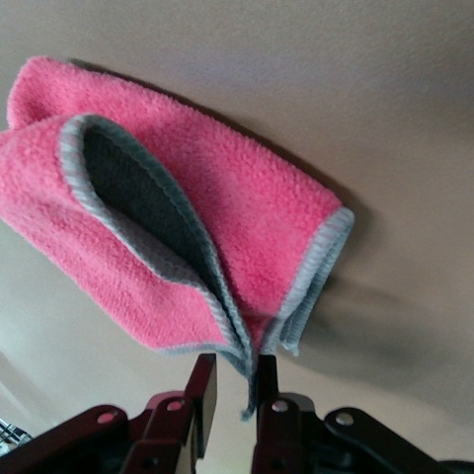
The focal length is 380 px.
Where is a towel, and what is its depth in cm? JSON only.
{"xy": [204, 242], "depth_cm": 12.6}
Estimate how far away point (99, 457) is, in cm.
10.3
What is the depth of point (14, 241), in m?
0.280
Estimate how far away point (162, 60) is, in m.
0.125
